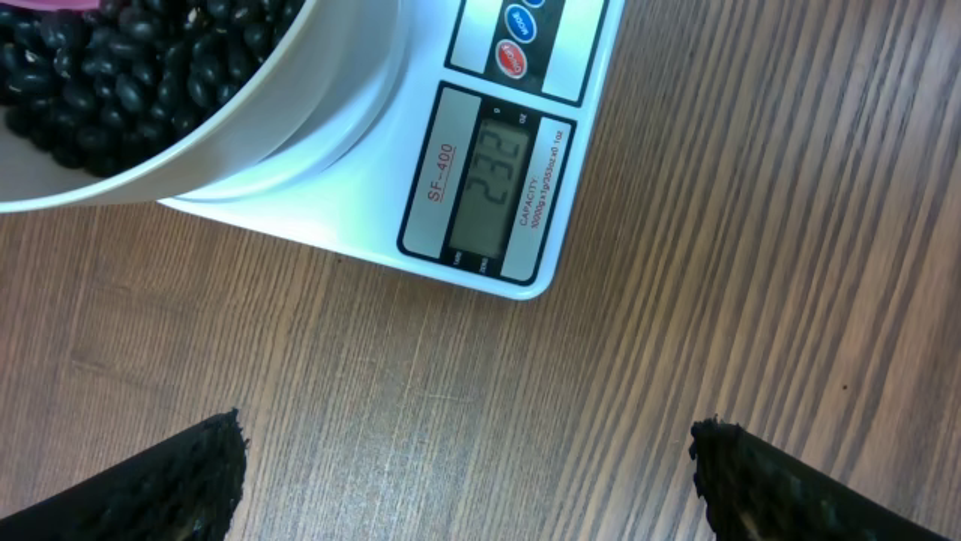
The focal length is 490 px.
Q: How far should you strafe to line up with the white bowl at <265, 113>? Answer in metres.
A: 0.051 left
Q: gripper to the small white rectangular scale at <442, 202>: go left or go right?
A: left
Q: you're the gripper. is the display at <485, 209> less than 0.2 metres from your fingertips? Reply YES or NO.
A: YES
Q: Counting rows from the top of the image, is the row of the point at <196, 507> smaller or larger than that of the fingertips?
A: larger
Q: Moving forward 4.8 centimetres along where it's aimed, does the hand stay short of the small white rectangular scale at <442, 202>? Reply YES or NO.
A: YES
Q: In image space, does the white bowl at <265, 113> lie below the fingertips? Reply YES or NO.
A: NO
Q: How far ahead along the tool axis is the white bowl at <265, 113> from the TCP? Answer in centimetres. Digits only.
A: 5.0
